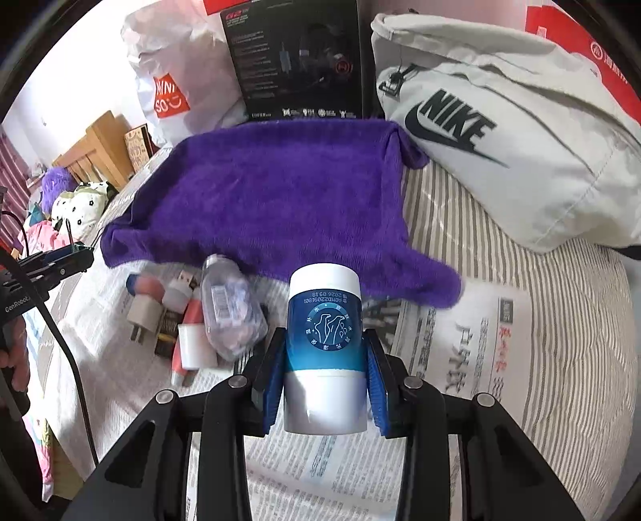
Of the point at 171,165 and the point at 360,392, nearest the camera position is the point at 360,392.
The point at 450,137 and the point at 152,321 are 13.5 inches apart.
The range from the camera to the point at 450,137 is 8.0 inches.
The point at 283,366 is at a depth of 3.7 inches.
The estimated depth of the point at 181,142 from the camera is 12.3 inches.
